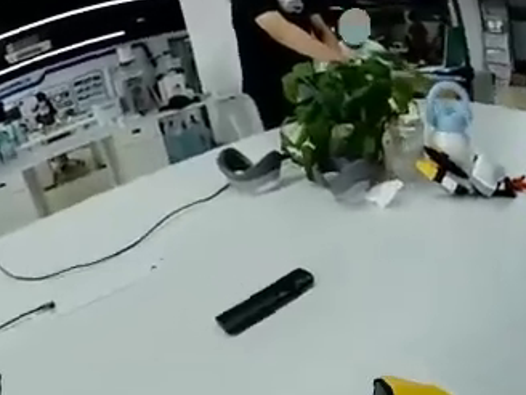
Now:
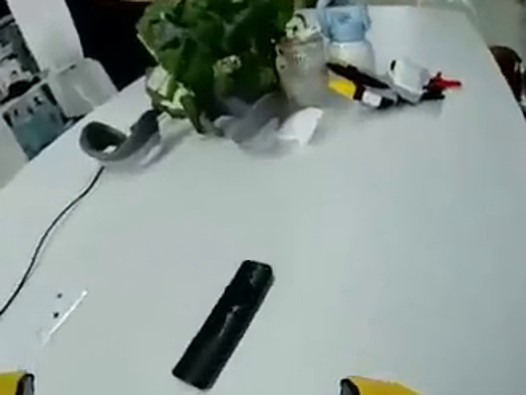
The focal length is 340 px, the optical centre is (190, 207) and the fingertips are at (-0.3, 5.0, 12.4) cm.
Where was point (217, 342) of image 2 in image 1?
[256, 309]
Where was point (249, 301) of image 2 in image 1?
[290, 292]
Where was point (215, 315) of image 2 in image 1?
[263, 293]
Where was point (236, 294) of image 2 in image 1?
[283, 286]
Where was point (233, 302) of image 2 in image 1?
[280, 289]
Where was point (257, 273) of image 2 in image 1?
[303, 279]
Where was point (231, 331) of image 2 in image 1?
[268, 306]
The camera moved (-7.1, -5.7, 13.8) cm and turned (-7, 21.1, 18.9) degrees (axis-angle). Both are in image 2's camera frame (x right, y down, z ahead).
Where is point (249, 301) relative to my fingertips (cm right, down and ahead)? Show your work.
In image 1: (290, 292)
Lens distortion: too large to triangulate
Depth ≈ 33.4 cm
Right of the camera ≈ 6.1 cm
Down from the camera ≈ 9.5 cm
From the fingertips = (right, down, depth) − fingertips = (6.1, 9.5, 33.4) − (-0.3, 5.0, 12.4) = (6.4, 4.5, 21.0) cm
Would the fingertips close on that exact spot? no
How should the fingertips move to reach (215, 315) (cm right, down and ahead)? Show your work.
In image 1: (263, 293)
Lens distortion: small
Corrected for the turn = (263, 293) rotated by (7, -21.1, -18.9) degrees = (154, 242)
Disparity in y = 242 − 315 = -73 px
Pixels from centre = 242 − 207 = 35 px
Depth = (focal length × move down − pixels from centre × move ahead) ÷ disparity = (340 × (-5.7) − 35 × 13.8) ÷ (-73) = (-1938 − 483) ÷ (-73) = -2421 ÷ (-73) = 33.2 cm
Right of the camera ≈ 2.6 cm
Down from the camera ≈ 10.9 cm
From the fingertips = (right, down, depth) − fingertips = (2.6, 10.9, 33.2) − (-0.3, 5.0, 12.4) = (2.9, 5.9, 20.8) cm
Would the fingertips close on that exact spot? no
